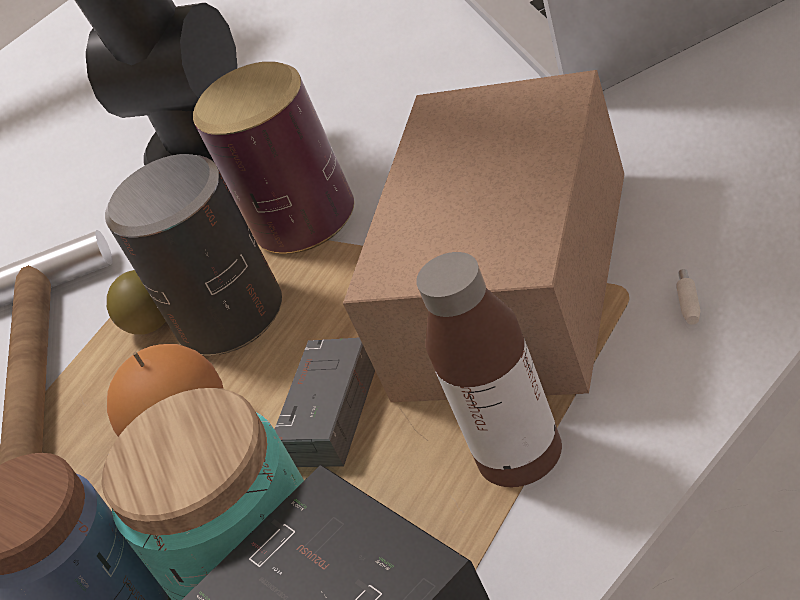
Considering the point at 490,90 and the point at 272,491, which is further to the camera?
the point at 490,90

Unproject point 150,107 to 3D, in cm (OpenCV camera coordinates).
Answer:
(-17.5, -13.5, 90.9)

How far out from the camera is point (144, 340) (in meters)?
0.858

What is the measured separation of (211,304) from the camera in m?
0.789

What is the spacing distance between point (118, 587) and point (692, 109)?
47.3cm

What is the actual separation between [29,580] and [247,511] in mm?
106

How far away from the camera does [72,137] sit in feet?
3.588

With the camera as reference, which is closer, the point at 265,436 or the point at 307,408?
the point at 265,436

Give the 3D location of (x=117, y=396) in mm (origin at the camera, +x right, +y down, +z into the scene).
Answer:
(-159, 54, 733)

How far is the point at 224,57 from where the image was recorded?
0.921 metres

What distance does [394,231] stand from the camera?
719 mm

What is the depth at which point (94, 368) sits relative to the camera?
85.3 centimetres

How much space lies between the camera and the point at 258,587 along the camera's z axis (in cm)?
58.7

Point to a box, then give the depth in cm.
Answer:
(502, 208), 70.3 cm

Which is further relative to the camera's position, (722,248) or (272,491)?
(722,248)

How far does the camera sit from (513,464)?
656 mm

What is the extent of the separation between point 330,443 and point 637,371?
17.0 centimetres

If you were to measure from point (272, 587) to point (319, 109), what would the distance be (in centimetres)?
49.8
